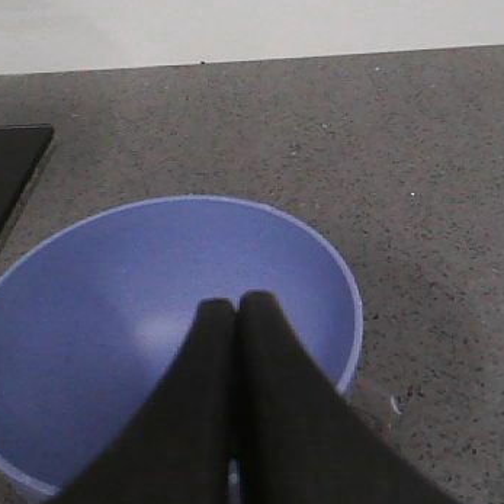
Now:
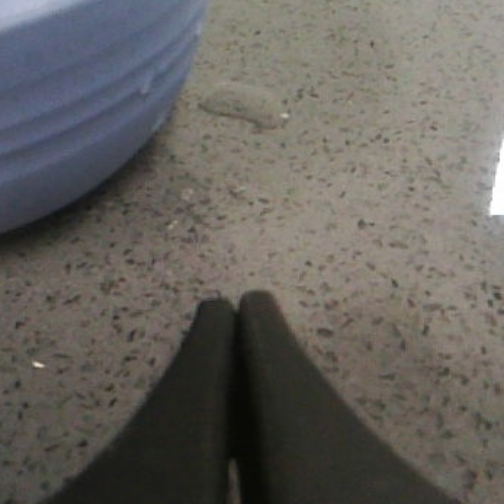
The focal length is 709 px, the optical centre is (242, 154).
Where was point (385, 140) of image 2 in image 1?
[473, 450]
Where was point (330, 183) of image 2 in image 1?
hidden
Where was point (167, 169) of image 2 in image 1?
hidden
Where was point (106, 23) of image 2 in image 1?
hidden
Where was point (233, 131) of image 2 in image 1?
hidden
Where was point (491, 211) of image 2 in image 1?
out of view
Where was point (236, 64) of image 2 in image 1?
hidden
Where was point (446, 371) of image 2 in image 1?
out of view
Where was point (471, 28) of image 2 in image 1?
out of view
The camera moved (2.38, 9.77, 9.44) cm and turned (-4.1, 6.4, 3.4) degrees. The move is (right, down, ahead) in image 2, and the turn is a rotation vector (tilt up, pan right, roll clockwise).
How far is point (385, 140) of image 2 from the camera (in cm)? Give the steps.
In image 1: (473, 450)
Lens distortion: small
With the camera's turn undone = (473, 450) rotated by (4.1, -6.4, -3.4) degrees = (398, 373)
Shift in y = 373 - 140 = 233 px
Pixels from centre = 373 - 154 = 219 px
Depth = (focal length * move down - pixels from centre * move ahead) / shift = (709 * 9.77 - 219 * 9.44) / 233 = (6926.93 - 2067.36) / 233 = 4859.57 / 233 = 20.9 cm
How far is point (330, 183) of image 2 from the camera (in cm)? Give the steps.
In image 1: hidden, so can't triangulate
Estimated depth ~ 19.7 cm
